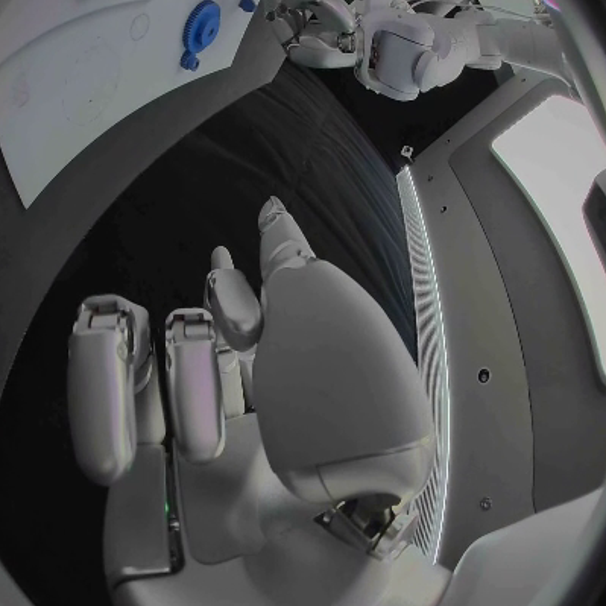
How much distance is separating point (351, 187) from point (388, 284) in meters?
0.58

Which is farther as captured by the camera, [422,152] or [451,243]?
[422,152]

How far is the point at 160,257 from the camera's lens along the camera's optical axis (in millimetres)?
410

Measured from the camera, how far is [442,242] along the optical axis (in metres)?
1.65

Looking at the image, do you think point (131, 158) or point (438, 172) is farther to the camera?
point (438, 172)

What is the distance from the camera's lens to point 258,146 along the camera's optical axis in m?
0.76

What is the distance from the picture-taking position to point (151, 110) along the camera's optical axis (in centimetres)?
17.6

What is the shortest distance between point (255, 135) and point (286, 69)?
3.596 feet

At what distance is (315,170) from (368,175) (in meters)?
0.93

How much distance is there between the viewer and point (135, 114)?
155mm

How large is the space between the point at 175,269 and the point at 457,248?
1.99 m

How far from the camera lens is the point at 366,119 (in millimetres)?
2241

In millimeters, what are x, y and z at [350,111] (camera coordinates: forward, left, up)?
(2135, -656, 1920)

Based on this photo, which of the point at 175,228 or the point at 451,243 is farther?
the point at 451,243

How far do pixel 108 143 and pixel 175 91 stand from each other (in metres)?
0.13

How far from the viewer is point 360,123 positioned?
7.388ft

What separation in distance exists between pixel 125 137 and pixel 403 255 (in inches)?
77.34

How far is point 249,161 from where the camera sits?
696 millimetres

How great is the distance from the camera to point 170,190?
454mm

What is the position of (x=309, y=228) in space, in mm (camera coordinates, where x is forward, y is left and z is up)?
(844, -29, 252)

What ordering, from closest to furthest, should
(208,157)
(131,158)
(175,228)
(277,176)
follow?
(131,158) < (175,228) < (208,157) < (277,176)

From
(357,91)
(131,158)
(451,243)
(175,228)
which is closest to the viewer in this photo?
(131,158)

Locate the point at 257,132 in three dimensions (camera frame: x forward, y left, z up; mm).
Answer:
(772, 188, 608)
